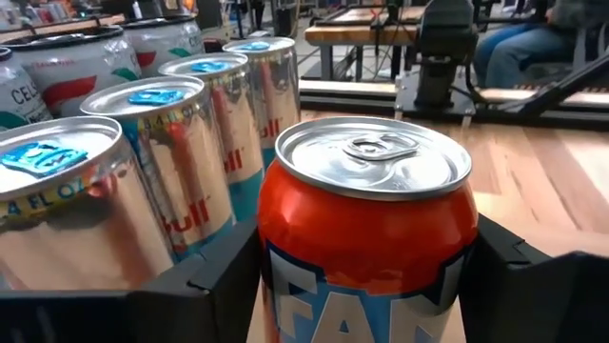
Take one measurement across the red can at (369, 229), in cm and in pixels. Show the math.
True size ~ 5.6 cm
Endpoints: (260, 229), (477, 229)
Size in pixels = 477 - 260 = 217 px
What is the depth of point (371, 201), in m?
0.071
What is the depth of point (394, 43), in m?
1.445
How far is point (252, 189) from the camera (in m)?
0.213
